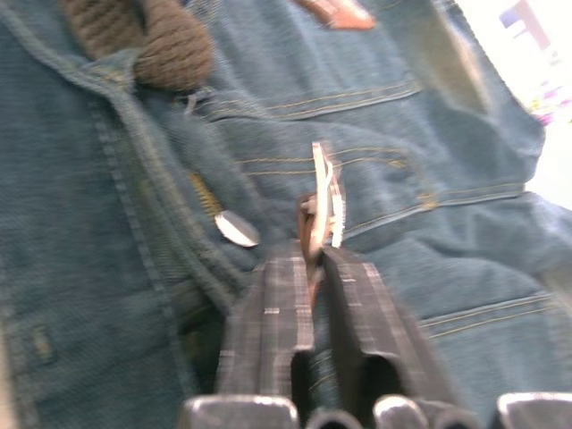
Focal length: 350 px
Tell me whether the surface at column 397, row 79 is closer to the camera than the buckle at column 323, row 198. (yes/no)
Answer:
No
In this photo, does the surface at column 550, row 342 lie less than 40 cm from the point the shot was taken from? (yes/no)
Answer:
Yes
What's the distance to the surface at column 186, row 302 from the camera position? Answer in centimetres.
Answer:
Its depth is about 11.2 cm.
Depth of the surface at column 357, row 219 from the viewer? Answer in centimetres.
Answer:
Roughly 17.1 cm.
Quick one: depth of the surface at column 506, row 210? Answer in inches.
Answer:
Estimated at 10.1 in.
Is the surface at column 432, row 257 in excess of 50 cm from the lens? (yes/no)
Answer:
No
